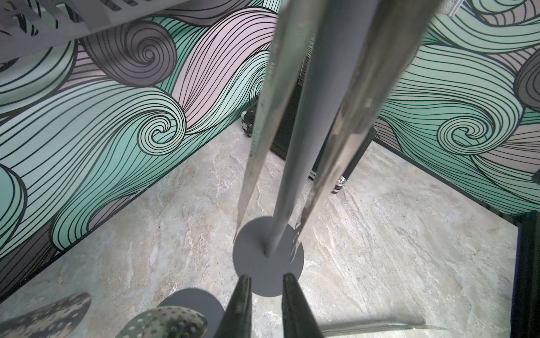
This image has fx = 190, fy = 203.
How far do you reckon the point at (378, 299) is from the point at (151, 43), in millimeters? 583 millimeters
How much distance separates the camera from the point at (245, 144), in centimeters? 50.9 centimeters
